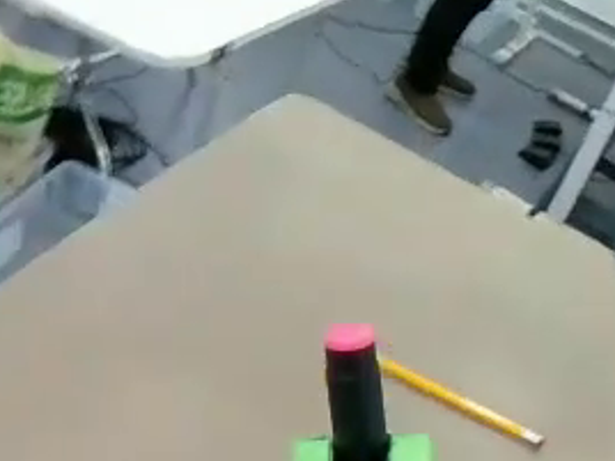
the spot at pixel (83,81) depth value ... 223.7 cm
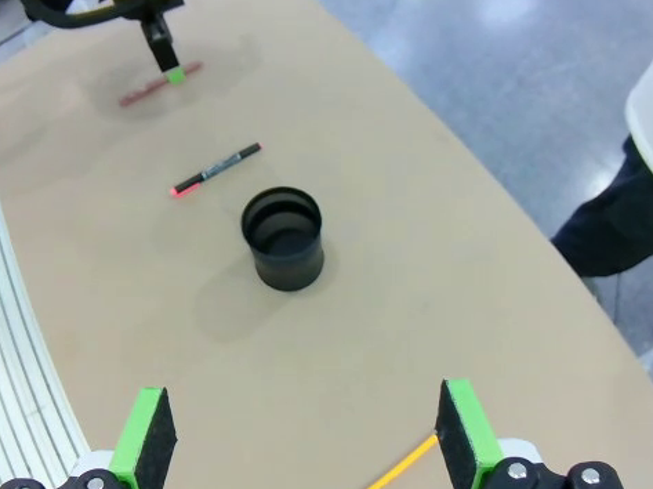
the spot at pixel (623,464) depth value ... 47.8 cm
